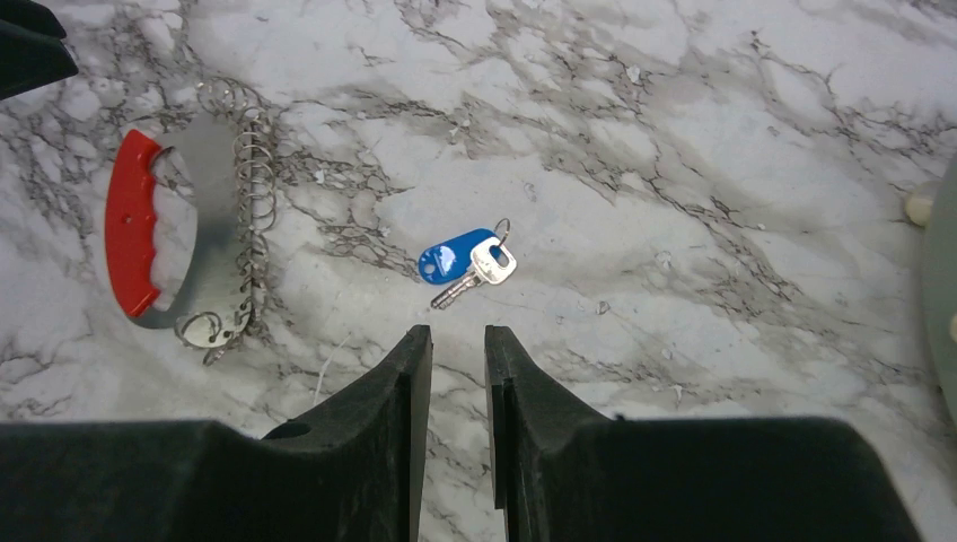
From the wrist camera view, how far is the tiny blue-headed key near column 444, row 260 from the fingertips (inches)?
About 5.2 inches
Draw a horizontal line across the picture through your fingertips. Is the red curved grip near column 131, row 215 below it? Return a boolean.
False
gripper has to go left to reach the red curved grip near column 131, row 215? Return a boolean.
True
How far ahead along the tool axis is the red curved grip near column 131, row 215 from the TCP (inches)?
About 5.3 inches
